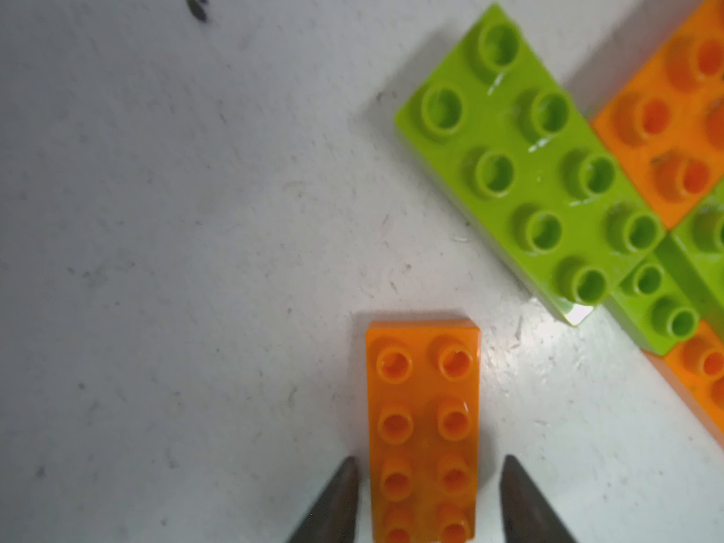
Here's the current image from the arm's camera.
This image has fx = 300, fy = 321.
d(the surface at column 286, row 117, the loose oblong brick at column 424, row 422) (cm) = 8.2
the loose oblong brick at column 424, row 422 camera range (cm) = 7.8
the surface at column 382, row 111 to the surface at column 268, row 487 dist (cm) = 10.6
